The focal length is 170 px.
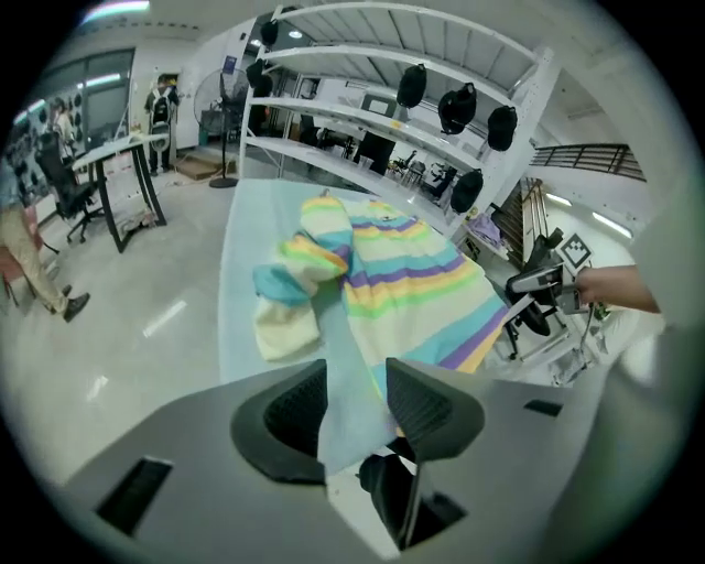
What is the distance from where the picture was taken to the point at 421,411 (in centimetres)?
7.5

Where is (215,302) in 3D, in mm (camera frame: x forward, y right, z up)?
(767, -771, -120)

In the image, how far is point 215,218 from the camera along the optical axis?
1.210 meters

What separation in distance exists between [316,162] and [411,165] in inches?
209.90

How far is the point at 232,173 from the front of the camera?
2.000 m

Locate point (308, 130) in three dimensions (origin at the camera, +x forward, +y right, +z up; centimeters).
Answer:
(201.0, -69.1, 235.5)

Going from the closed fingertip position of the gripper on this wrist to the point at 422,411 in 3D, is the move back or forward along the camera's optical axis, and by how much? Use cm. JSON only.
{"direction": "back", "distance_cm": 3.5}

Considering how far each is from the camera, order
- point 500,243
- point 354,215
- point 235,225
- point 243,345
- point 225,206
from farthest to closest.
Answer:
point 225,206, point 500,243, point 354,215, point 235,225, point 243,345

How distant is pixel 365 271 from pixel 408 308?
0.299ft

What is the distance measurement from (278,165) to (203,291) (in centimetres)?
179.7

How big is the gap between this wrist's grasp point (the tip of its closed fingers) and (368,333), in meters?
0.082

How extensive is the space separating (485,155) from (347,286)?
159.8cm

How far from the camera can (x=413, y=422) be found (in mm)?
81

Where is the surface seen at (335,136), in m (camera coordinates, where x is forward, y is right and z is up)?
(2.390, -0.318, 2.593)

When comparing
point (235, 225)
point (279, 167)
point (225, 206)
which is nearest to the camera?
point (235, 225)

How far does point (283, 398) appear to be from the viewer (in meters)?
0.066

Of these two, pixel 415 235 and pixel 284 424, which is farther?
pixel 415 235

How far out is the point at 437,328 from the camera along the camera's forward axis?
230mm

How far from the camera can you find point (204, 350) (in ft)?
1.954

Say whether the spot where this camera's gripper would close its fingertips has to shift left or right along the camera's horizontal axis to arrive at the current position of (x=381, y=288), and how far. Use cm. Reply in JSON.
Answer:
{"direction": "right", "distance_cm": 3.6}

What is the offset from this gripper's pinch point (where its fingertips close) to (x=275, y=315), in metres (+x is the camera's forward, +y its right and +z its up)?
(0.051, -0.088, 0.017)

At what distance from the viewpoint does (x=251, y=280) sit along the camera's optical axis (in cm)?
19.1

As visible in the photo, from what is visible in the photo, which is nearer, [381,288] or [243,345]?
[243,345]

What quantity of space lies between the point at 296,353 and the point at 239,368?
56 mm

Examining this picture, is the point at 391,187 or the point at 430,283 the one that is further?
the point at 391,187

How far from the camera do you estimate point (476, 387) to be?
0.191 ft
